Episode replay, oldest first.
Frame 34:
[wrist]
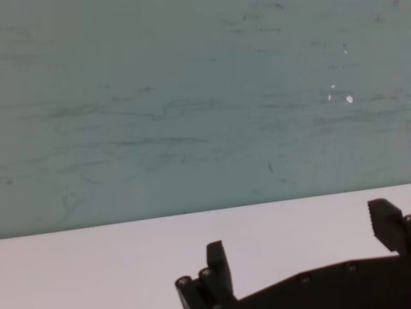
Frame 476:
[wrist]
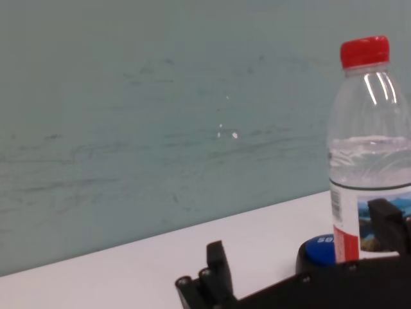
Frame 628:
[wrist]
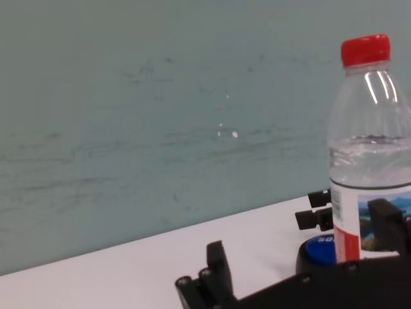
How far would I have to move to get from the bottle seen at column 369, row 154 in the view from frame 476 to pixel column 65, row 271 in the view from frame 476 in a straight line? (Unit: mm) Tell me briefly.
About 384 mm.
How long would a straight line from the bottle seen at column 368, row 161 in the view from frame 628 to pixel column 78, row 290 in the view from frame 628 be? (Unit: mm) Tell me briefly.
Looks like 333 mm.
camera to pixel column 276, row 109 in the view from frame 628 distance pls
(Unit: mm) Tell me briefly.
Pixel column 276, row 109 in the view from frame 628 sits about 600 mm away.
